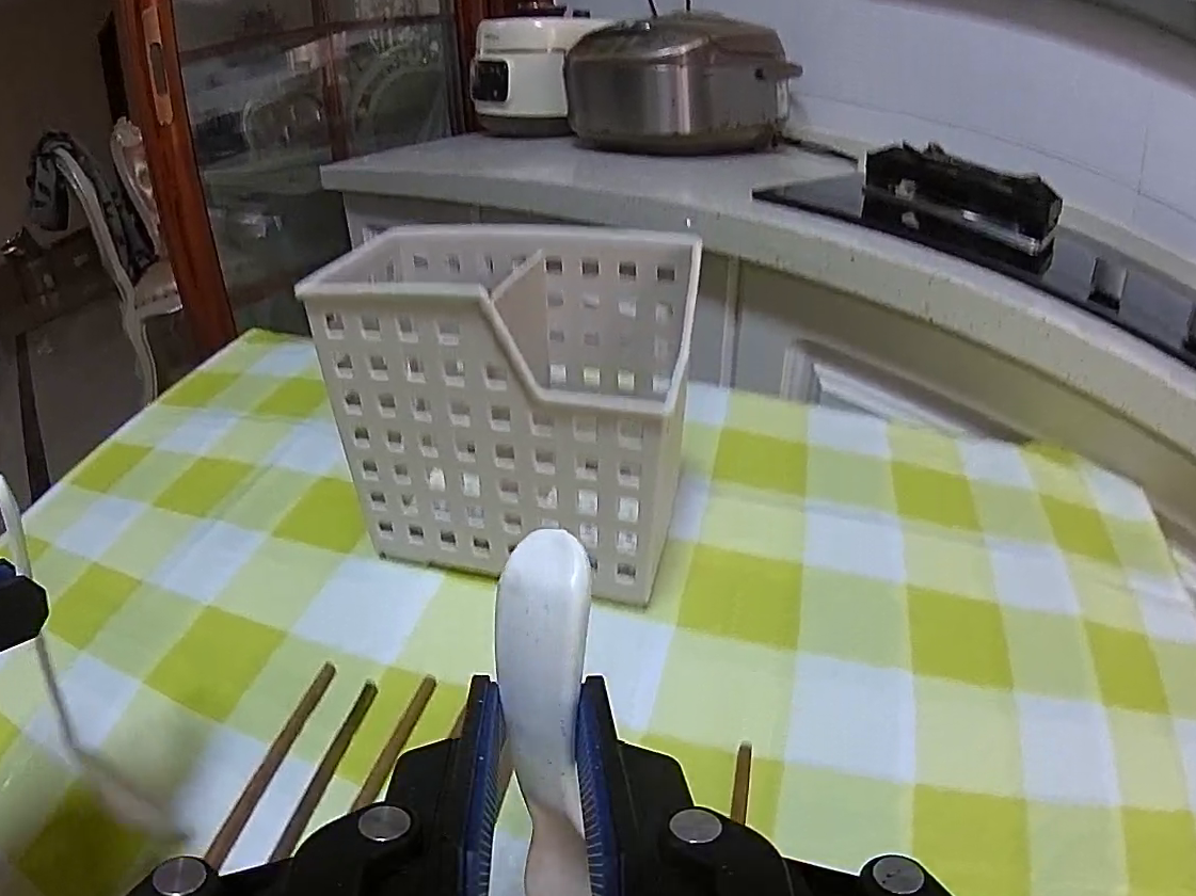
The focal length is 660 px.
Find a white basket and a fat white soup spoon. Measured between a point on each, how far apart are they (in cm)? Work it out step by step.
White basket: pixel (482, 432), depth ≈ 25.5 cm
Fat white soup spoon: pixel (544, 645), depth ≈ 11.2 cm
Difference in the image plane ≈ 6.3 cm
Depth difference = 25.5 - 11.2 = 14.3 cm
Straight-line distance = √(difference in the image plane² + depth difference²) = √(6.3² + 14.3²) = 15.6 cm
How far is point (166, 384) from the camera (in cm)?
214.4
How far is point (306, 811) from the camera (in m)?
0.23
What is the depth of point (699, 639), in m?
0.28
